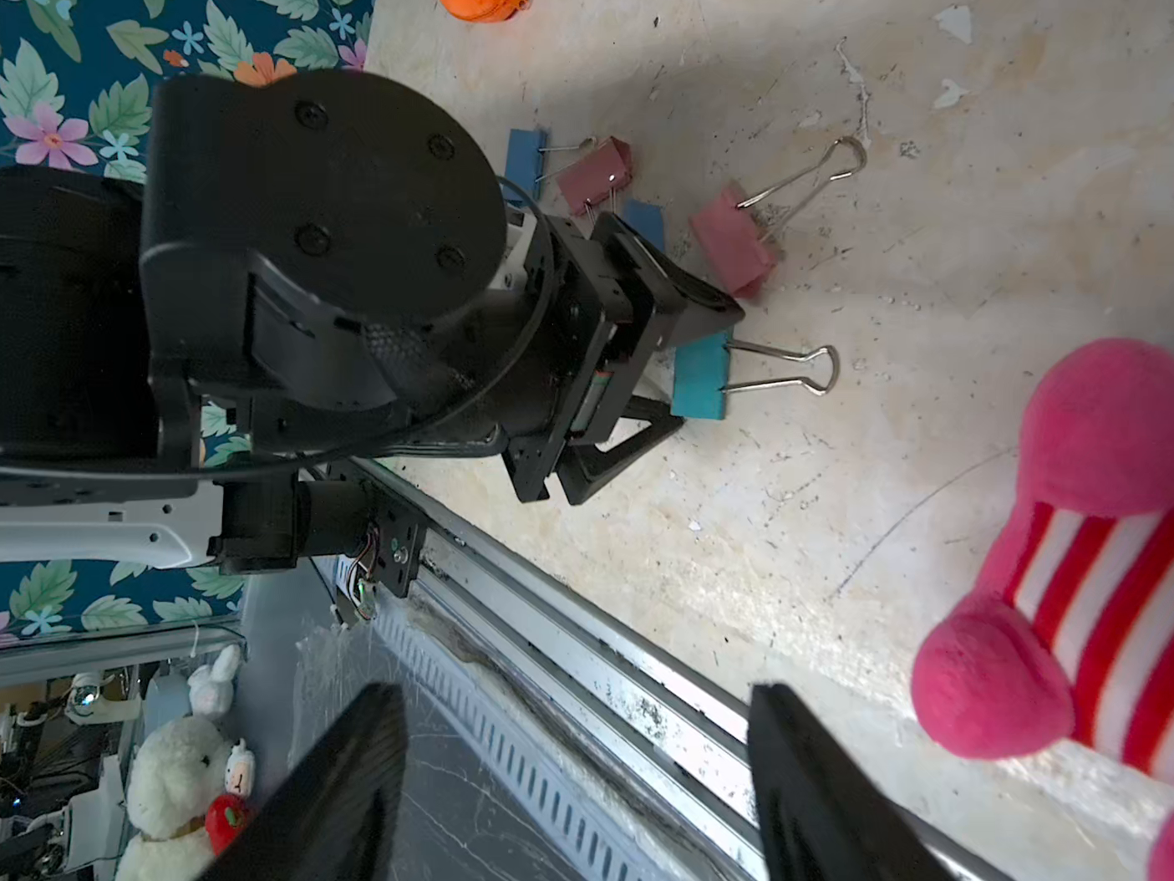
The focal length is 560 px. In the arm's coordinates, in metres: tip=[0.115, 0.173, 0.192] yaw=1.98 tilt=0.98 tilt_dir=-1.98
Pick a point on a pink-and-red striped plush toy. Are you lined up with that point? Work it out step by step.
Pink-and-red striped plush toy: pixel (1161, 599)
Spot straight below the gripper: (905, 599)
Offset right in the picture ≈ 0.072 m
Offset up in the picture ≈ 0.013 m
Picture right, in the arm's axes = (cos(yaw), sin(yaw)) = (cos(1.98), sin(1.98)) = (-0.398, 0.917)
Picture up, in the arm's axes = (-sin(yaw), cos(yaw)) = (-0.917, -0.398)
Move = offset right * picture right + offset up * picture up = 0.072 * (-0.398, 0.917) + 0.013 * (-0.917, -0.398) = (-0.041, 0.061) m
Target = tip + move = (0.115, 0.173) + (-0.041, 0.061) = (0.074, 0.234) m
Distance to move = sqrt((-0.041)^2 + 0.061^2) = 0.073 m
Lined up (within 0.02 m)? 0.073 >= 0.02, so no
